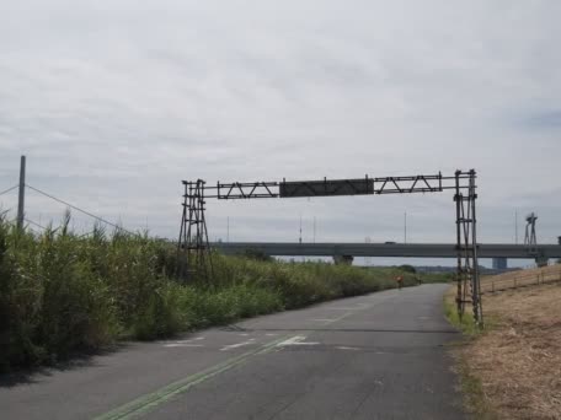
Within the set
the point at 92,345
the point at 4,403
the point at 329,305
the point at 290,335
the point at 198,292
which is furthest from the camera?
the point at 329,305

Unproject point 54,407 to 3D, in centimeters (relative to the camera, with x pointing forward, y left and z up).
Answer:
(778, 275, -241)

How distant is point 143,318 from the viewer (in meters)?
16.3

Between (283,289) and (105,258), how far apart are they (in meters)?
16.5

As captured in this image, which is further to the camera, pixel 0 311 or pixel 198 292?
pixel 198 292

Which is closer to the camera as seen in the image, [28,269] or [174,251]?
[28,269]

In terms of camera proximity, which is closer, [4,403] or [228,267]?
[4,403]

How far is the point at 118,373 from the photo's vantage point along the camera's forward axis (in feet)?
33.6

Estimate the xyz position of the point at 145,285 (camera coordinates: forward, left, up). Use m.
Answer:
(17.78, 3.76, -2.11)

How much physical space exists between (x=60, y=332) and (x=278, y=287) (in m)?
19.6

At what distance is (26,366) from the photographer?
36.2ft

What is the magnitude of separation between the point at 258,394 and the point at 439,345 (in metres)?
7.17

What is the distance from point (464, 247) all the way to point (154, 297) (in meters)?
10.2

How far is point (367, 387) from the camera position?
9154 millimetres

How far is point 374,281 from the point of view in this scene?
2573 inches

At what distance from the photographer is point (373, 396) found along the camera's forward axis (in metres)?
8.52

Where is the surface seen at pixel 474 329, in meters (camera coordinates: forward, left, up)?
(17.18, -5.24, -3.25)

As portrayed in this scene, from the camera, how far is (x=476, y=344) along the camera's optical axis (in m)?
14.2

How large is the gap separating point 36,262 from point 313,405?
7.36 m

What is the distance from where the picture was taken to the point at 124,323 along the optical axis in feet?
52.6

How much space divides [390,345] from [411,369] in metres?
3.54

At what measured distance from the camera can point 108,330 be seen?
14.4 metres

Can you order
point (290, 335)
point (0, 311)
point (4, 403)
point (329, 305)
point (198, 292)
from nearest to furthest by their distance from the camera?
1. point (4, 403)
2. point (0, 311)
3. point (290, 335)
4. point (198, 292)
5. point (329, 305)
